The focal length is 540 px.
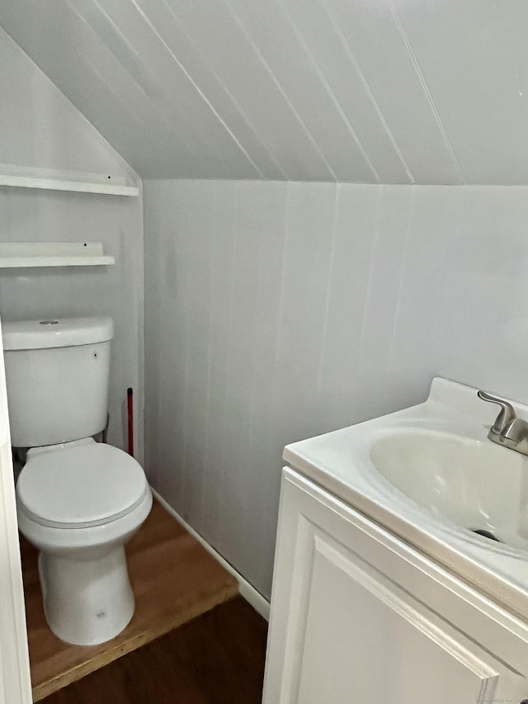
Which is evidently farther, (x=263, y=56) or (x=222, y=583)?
(x=222, y=583)

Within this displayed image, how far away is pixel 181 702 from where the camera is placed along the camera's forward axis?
1.50 metres

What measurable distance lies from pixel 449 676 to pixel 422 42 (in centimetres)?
99

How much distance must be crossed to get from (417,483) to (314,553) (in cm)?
27

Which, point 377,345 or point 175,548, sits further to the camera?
point 175,548

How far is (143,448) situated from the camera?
244cm

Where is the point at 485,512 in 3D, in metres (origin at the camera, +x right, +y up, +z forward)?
(0.45, -0.33, 1.11)

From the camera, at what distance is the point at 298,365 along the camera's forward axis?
1.56m

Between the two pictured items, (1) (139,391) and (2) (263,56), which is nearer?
(2) (263,56)

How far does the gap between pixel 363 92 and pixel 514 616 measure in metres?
0.94

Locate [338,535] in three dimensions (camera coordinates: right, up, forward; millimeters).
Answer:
(129, -318, 937)

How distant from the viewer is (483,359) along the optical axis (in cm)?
116

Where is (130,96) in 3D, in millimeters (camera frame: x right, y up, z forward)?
(-403, 774, 1636)

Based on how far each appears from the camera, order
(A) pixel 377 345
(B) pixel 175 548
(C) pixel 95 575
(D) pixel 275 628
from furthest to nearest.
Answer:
(B) pixel 175 548, (C) pixel 95 575, (A) pixel 377 345, (D) pixel 275 628

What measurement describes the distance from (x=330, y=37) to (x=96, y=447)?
1400 mm

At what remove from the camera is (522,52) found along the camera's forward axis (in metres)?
0.82

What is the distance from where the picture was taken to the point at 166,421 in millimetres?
2223

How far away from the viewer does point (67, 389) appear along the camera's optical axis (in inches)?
72.7

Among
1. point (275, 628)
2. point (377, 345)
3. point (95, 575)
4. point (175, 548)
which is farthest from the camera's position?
point (175, 548)

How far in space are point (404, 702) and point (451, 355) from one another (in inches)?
26.9

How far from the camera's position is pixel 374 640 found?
35.6 inches

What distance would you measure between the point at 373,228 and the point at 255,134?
0.40 metres

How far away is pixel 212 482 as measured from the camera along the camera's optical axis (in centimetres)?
200
